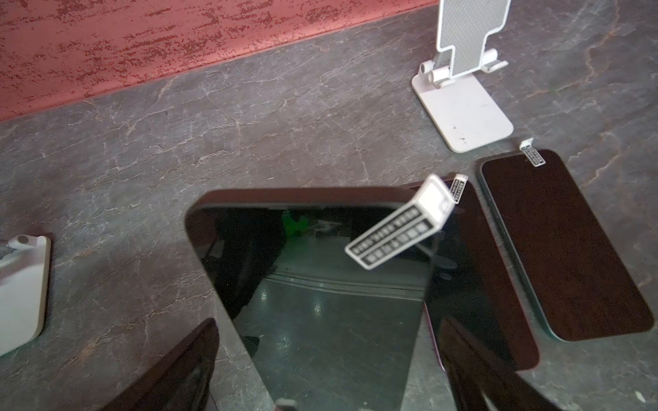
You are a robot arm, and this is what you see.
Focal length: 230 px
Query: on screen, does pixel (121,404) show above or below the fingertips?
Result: Pixel (121,404) appears below the fingertips in the image.
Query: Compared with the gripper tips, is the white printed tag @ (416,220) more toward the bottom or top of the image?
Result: The white printed tag @ (416,220) is nearer the top of the image than the gripper tips.
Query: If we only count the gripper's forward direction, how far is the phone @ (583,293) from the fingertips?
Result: 0.068 metres ahead.
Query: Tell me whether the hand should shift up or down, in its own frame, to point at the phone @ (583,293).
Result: Shift down.
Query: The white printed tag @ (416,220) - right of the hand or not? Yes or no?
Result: Yes.
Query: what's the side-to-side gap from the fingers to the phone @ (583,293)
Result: Roughly 0.198 metres to the right.
